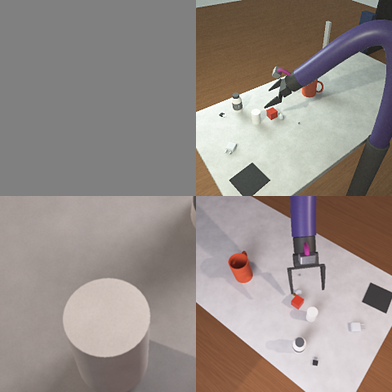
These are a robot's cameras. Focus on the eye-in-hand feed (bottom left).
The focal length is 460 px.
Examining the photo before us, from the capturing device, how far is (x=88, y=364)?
0.213 metres

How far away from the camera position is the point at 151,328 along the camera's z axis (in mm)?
266

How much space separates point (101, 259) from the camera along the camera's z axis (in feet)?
0.954

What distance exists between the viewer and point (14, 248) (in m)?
0.299

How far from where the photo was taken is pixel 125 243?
0.968 feet

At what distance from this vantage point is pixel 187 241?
292 millimetres
